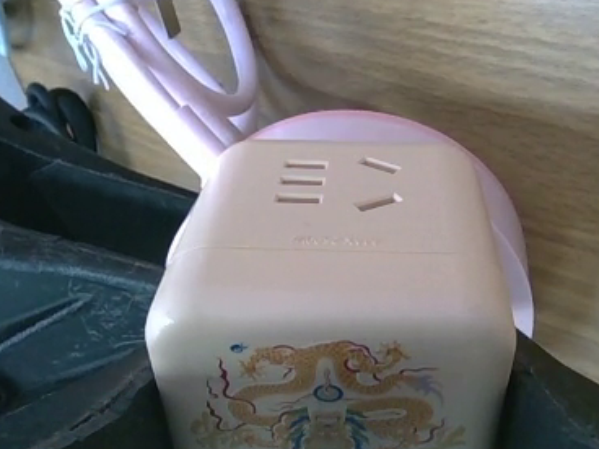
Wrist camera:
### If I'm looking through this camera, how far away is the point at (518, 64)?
In this image, the depth of the point at (518, 64) is roughly 17.6 cm.

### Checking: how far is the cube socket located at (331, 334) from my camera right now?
The cube socket located at (331, 334) has a depth from the camera of 9.4 cm.

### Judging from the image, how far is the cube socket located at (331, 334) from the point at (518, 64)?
Taking depth into account, the cube socket located at (331, 334) and the point at (518, 64) are 11.7 cm apart.

